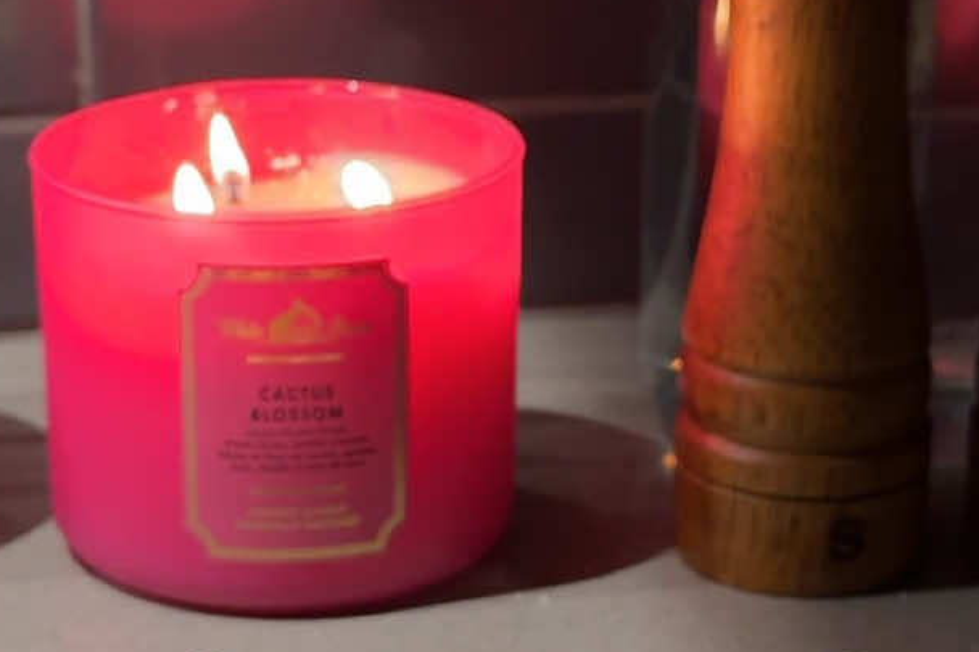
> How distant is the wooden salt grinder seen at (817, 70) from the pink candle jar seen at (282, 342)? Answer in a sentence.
The segment joining the pink candle jar seen at (282, 342) and the wooden salt grinder seen at (817, 70) has a length of 11.4 centimetres.
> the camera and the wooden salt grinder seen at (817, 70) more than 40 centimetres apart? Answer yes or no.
yes
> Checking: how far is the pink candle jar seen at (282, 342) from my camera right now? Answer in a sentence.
In this image, the depth of the pink candle jar seen at (282, 342) is roughly 74.5 centimetres.
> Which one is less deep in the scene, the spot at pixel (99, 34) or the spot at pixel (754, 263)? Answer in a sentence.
Between the spot at pixel (99, 34) and the spot at pixel (754, 263), the lens is nearest to the spot at pixel (754, 263).
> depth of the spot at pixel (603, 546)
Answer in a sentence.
The camera sees the spot at pixel (603, 546) at a depth of 80.6 centimetres.
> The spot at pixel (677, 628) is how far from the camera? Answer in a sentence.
The camera sees the spot at pixel (677, 628) at a depth of 76.6 centimetres.
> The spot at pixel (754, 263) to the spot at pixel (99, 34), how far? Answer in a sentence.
The distance of the spot at pixel (754, 263) from the spot at pixel (99, 34) is about 19.4 centimetres.
